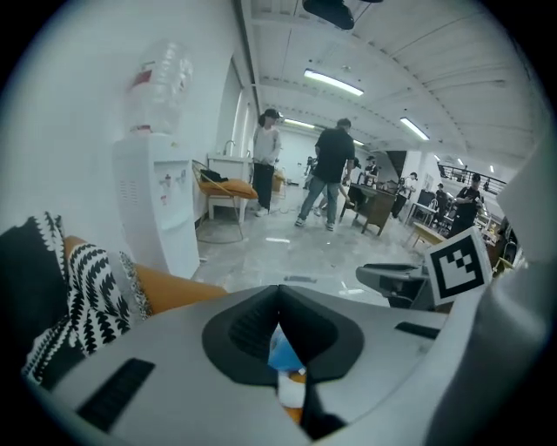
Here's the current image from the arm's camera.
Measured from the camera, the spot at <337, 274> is 113.5 cm away.
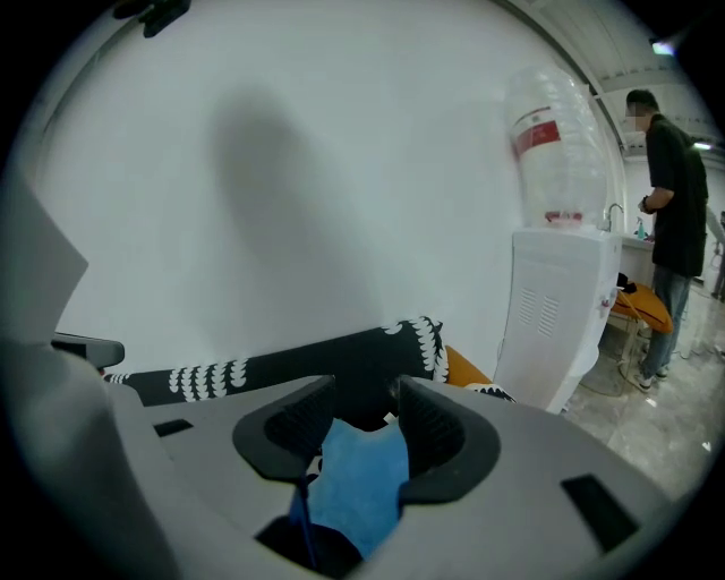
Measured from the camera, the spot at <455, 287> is 45.6 cm away.
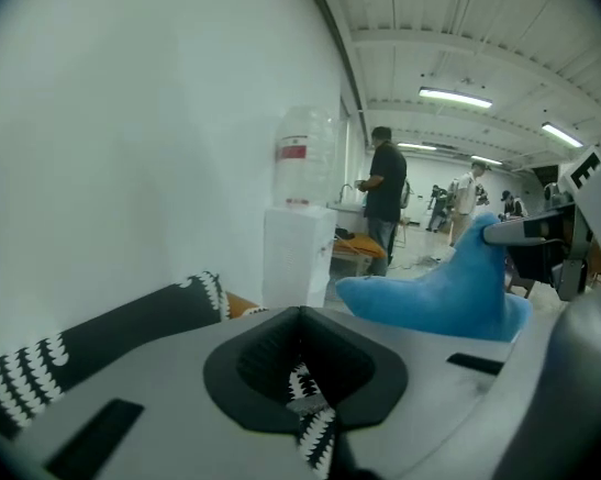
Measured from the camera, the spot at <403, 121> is 345.7 cm away.
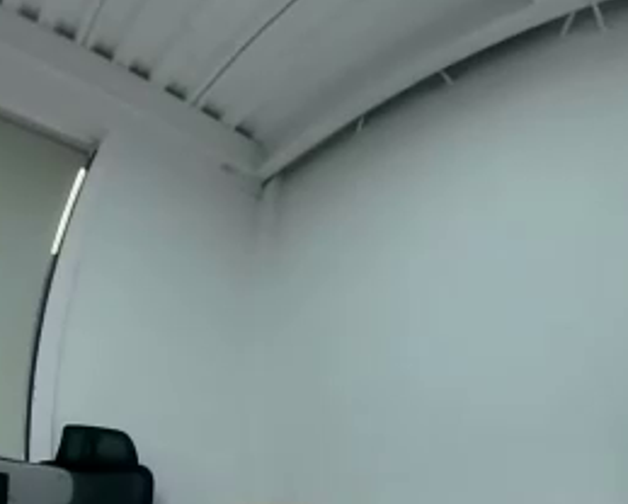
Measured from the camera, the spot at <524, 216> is 115.5 cm away.
